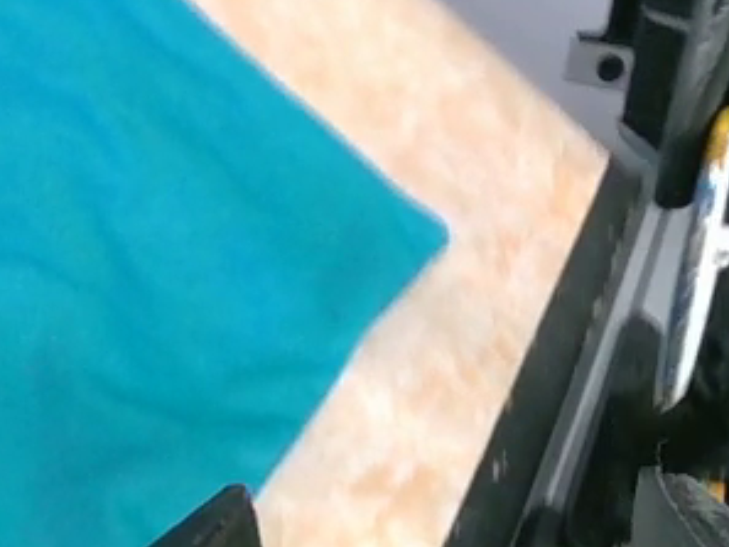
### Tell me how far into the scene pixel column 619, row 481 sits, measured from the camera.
~55.0 cm.

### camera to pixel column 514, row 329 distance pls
~59.6 cm.

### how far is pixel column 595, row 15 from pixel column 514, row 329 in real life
~29.0 cm.

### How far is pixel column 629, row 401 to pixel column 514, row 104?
~24.5 cm.

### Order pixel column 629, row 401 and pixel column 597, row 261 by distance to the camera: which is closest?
Pixel column 629, row 401.

